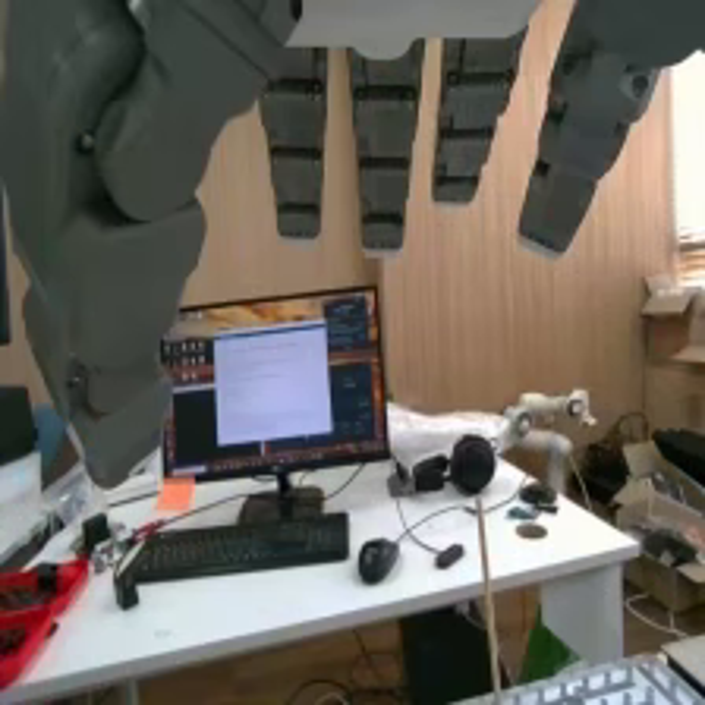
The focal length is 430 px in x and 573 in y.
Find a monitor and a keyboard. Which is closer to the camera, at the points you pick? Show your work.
Monitor: at (278, 388), depth ≈ 104.4 cm
Keyboard: at (187, 555), depth ≈ 86.3 cm
Compare the depths: 86.3 < 104.4
Closer to the camera: keyboard
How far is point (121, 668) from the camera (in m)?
0.624
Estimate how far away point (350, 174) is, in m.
2.827
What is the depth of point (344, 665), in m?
1.721
